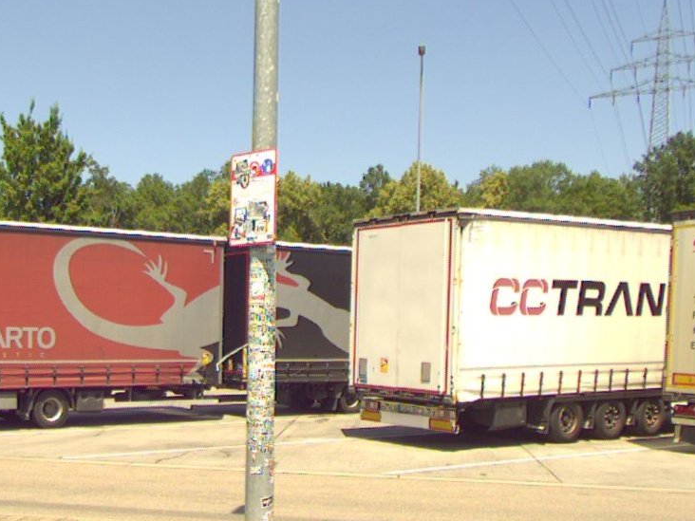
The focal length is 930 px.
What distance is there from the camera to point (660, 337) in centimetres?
1806

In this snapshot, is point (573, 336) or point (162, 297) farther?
point (162, 297)

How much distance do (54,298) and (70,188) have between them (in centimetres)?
2722

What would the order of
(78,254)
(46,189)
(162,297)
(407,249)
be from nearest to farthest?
(407,249) → (78,254) → (162,297) → (46,189)

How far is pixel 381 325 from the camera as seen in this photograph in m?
17.7

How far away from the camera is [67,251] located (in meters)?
18.5

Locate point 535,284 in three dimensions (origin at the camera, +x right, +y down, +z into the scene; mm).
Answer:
(3260, 464, 18120)

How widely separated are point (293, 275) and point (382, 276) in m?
5.28

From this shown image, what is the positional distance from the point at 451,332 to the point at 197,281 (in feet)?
21.2

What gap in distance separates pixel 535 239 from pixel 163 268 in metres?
7.52

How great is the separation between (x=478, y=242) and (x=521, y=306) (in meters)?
1.59

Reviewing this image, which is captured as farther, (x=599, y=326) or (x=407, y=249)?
(x=599, y=326)

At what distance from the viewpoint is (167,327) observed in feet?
66.0

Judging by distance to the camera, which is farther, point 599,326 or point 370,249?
point 599,326

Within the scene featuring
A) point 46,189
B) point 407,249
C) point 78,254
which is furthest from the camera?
point 46,189

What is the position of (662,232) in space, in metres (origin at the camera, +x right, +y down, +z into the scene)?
(5.25, -0.37, 17.96)

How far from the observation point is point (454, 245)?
16.7 meters

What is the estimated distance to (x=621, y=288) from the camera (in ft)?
64.9

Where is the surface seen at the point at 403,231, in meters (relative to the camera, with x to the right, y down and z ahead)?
(0.91, -0.48, 17.43)

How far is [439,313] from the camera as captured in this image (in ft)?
53.9

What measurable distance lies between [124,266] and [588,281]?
908cm

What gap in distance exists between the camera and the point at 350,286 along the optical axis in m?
18.2

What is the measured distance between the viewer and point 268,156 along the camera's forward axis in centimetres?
652
